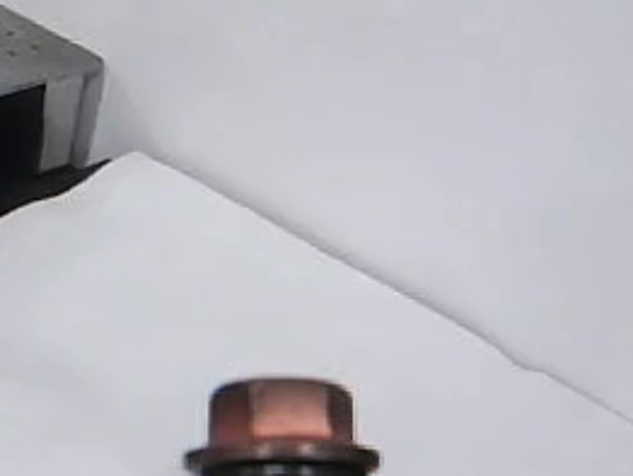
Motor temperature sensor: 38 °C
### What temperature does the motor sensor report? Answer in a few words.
38 °C

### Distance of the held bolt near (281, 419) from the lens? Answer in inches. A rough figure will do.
Roughly 4 inches.

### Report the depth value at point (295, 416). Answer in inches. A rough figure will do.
Roughly 4 inches.

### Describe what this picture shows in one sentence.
A coppery, flanged hex bolt head sits above something dark at the bottom edge, against white sheet-like surfaces, with part of a grey, metallic-looking object in the upper left corner.

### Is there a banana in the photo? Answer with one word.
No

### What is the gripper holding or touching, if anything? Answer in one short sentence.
No gripper fingers are clearly visible, so I can't tell whether it is holding or touching anything.

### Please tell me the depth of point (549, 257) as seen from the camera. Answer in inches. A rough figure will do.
Roughly 29 inches.

